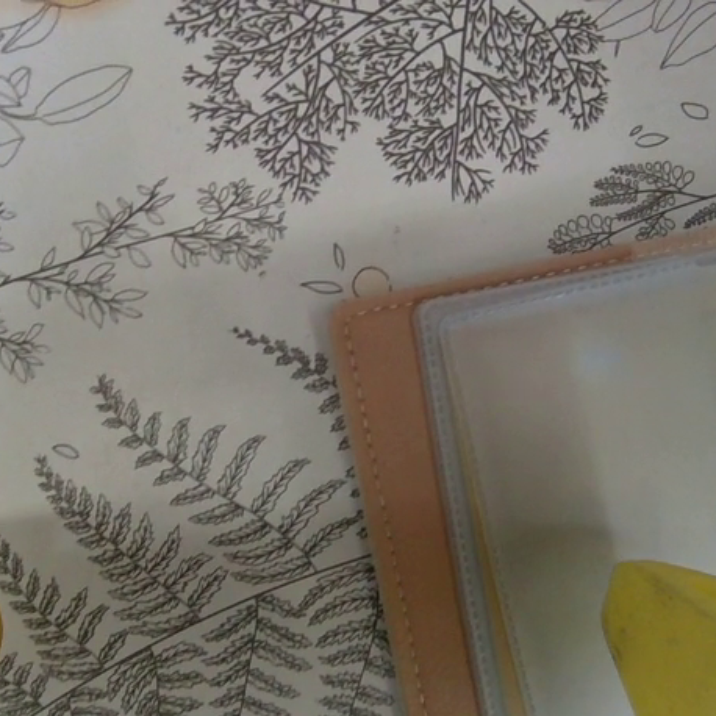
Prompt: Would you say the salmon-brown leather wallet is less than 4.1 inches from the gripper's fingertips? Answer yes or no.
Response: Yes

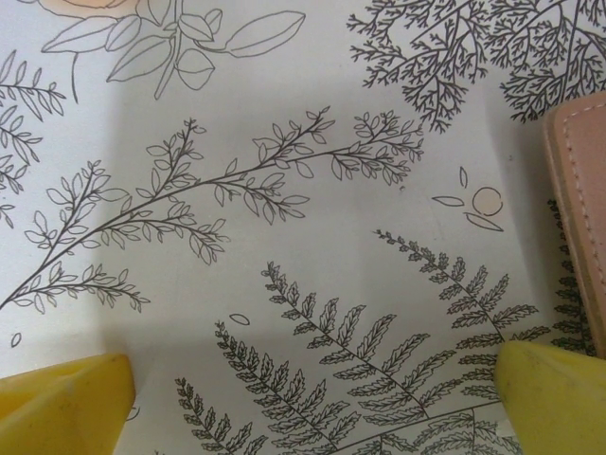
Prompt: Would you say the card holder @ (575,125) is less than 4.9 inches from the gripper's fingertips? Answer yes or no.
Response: Yes

